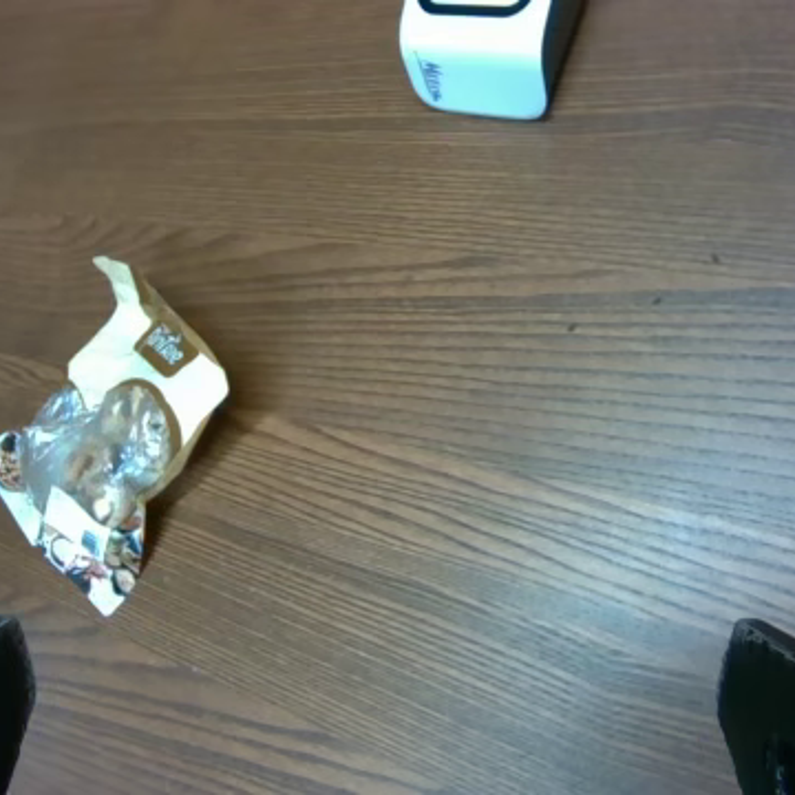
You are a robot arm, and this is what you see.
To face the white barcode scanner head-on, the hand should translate 2.3 inches right and 3.3 inches up.
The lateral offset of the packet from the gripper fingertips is 7.6 inches left.
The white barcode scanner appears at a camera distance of 15.6 inches.
